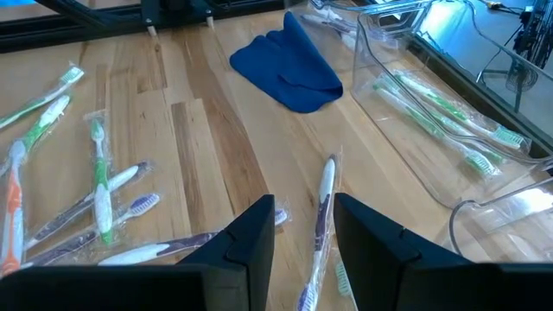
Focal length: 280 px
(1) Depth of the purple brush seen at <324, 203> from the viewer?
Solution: Roughly 0.294 metres
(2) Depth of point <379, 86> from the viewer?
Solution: Roughly 0.411 metres
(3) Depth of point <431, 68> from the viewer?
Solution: Roughly 0.448 metres
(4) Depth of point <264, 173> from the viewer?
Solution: Roughly 0.323 metres
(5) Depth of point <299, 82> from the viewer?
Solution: Roughly 0.421 metres
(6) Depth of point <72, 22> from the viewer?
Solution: Roughly 0.491 metres
